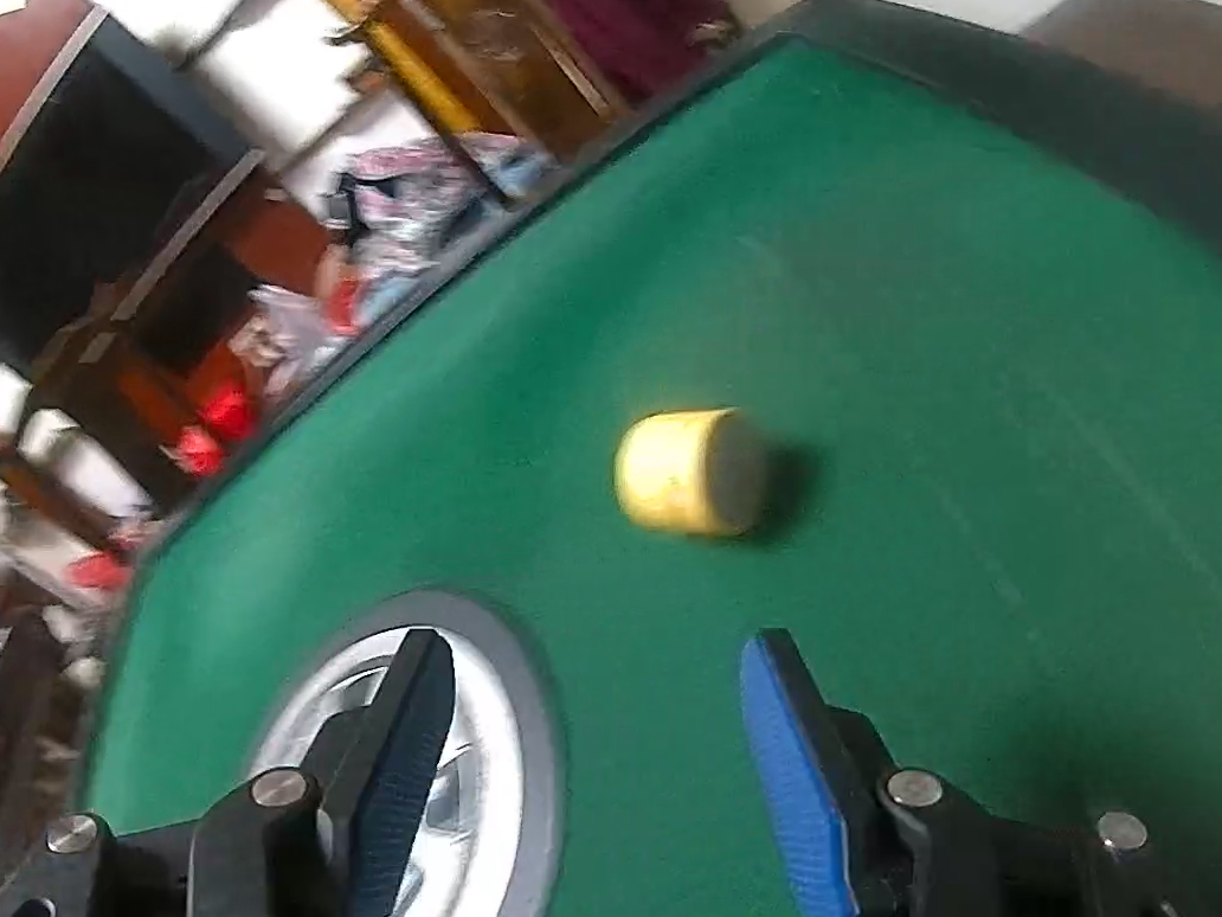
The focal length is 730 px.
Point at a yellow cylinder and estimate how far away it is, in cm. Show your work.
Location: (690, 473)
Opposite edges: (613, 465), (771, 478)
Span in the image = sqrt((771 - 613)^2 + (478 - 465)^2) = 159 px
Actual span: about 5.1 cm
Distance from the camera = focal length * actual span / span in the image = 730 * 5.1 / 159 = 23.4 cm
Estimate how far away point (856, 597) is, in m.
0.19
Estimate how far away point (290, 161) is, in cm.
186.9
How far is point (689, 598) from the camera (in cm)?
23.1
